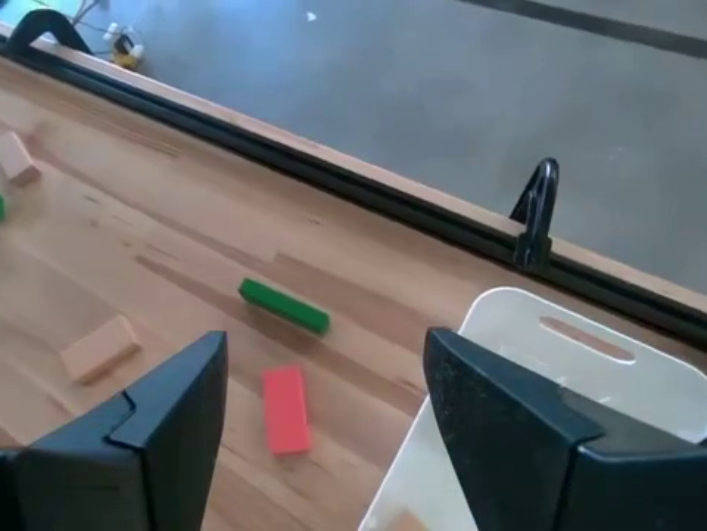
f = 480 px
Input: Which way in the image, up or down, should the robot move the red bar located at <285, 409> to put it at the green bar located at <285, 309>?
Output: Up
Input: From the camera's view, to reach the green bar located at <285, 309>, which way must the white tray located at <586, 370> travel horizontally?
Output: Left
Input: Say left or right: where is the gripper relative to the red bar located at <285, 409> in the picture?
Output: Right
